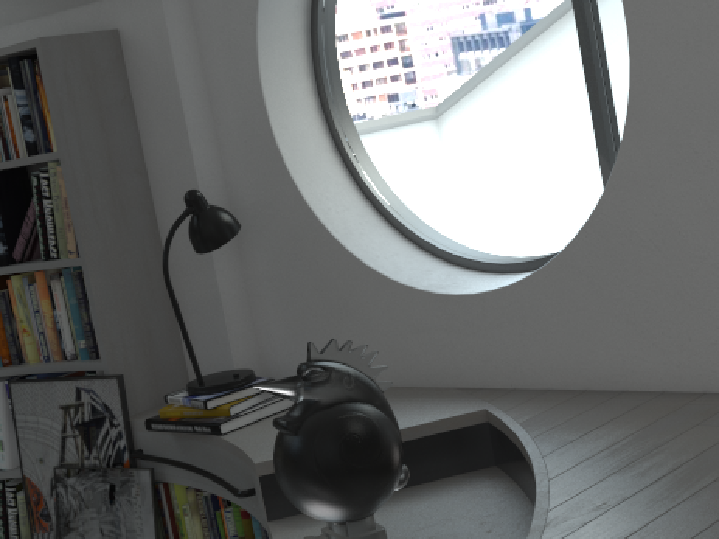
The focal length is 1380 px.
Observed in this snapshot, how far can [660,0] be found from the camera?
3582 mm

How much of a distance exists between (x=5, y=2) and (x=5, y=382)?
4.66ft

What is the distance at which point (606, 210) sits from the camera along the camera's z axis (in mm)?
3843

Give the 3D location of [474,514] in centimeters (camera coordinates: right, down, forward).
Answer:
(30, 65, 364)

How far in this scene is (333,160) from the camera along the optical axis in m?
4.84

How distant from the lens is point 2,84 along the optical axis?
502 cm

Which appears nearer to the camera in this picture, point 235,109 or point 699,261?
point 699,261

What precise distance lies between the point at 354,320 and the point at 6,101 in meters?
1.50

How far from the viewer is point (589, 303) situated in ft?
13.0

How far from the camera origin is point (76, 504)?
493 cm

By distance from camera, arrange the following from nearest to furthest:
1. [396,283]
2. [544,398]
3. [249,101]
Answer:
[544,398], [396,283], [249,101]

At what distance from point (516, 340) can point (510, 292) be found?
0.49 feet

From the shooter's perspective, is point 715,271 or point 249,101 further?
point 249,101

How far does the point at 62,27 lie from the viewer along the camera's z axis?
5131 mm

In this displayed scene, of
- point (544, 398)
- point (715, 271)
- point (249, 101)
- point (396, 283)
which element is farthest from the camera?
point (249, 101)

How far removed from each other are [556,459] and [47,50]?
2385mm

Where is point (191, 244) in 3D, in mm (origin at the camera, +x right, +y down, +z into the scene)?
(-558, -83, 4574)

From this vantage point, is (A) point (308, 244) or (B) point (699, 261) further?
(A) point (308, 244)

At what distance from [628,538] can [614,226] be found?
128 cm

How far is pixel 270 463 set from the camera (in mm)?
3911

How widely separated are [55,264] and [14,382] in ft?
1.67

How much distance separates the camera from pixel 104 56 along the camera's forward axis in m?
4.90

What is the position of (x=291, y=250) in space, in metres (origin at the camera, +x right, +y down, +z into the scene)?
(-0.24, -0.07, 4.77)
